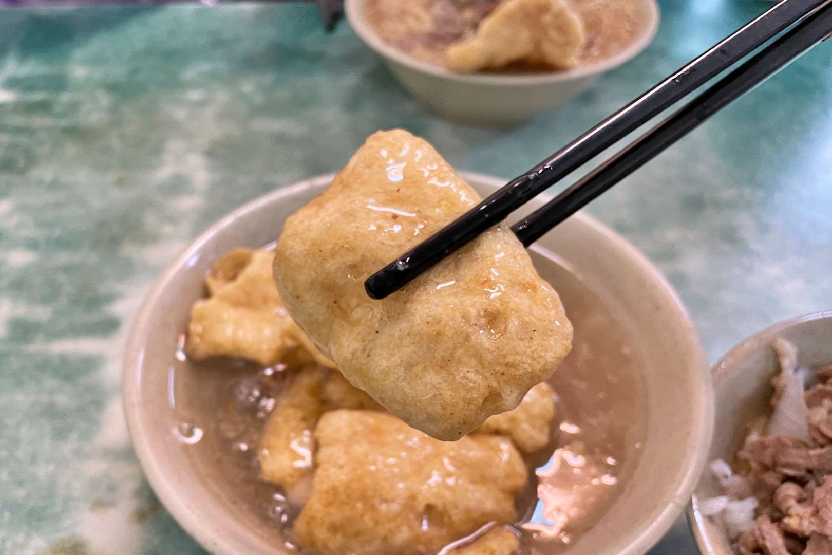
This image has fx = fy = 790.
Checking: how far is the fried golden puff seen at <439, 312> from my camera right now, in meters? Estimated at 0.137 meters.
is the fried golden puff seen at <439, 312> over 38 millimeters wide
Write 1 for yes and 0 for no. 1
